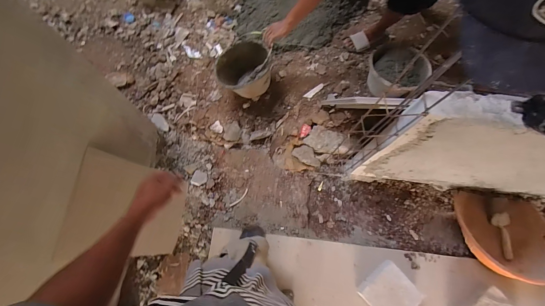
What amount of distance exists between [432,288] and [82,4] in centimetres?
236.7

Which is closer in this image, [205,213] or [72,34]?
[205,213]

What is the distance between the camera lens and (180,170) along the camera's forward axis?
1.404 m

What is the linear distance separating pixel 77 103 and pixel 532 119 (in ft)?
4.156

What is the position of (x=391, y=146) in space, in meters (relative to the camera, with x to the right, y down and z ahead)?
(0.418, -0.023, 0.953)

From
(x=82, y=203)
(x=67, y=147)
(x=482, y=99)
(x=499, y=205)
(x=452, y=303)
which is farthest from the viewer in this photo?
(x=499, y=205)

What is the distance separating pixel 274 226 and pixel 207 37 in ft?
3.599

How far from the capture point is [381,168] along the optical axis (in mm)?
1173

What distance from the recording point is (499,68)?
0.364m

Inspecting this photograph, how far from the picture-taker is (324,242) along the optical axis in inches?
49.67

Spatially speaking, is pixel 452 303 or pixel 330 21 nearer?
pixel 452 303

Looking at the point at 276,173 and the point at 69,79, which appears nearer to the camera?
the point at 69,79

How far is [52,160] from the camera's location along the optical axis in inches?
32.28

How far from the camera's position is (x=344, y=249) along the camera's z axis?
4.145 feet

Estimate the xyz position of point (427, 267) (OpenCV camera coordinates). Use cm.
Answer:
(70.8, 52.3, 123.9)

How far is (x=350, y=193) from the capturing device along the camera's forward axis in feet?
4.664

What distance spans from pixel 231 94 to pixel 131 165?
1.992 ft

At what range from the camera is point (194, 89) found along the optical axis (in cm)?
145.8

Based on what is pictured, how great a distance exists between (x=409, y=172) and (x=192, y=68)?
3.927ft

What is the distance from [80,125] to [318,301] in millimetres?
1152

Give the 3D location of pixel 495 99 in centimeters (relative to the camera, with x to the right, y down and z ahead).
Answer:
(59.7, -14.4, 72.5)

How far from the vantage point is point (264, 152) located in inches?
56.79

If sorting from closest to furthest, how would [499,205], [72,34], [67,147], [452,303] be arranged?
[67,147] → [452,303] → [499,205] → [72,34]
